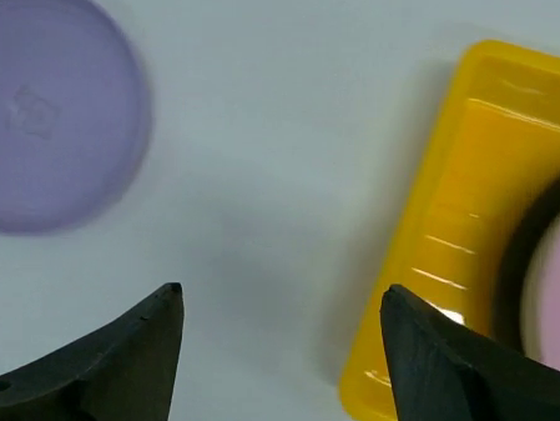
depth order the surface at (400, 39) vs the surface at (558, 184) - farther: The surface at (400, 39).
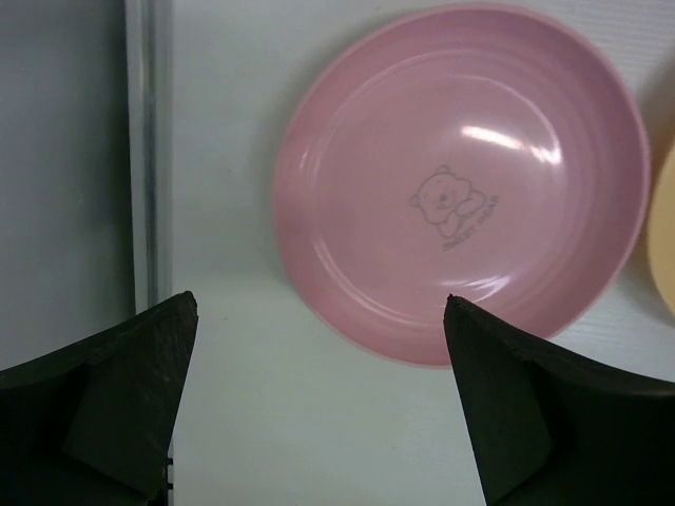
depth order the surface at (538, 30) vs the surface at (179, 377) - farther: The surface at (538, 30).
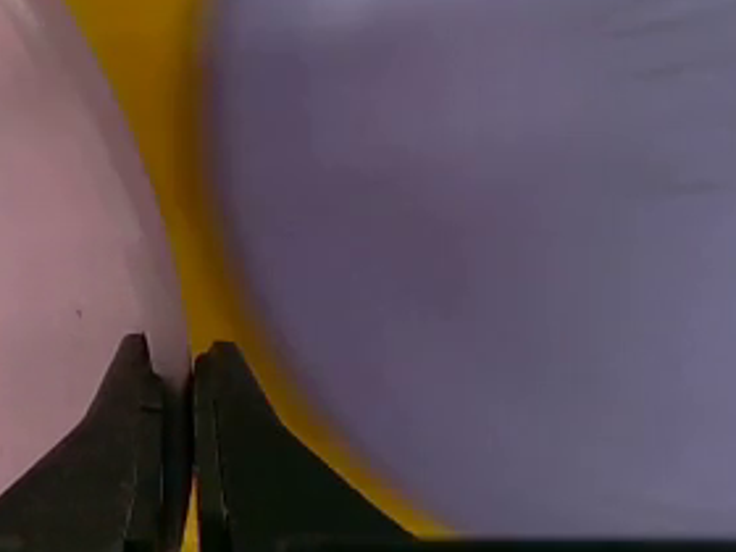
depth order the surface at (653, 40) vs the surface at (151, 329) - farther: The surface at (653, 40).
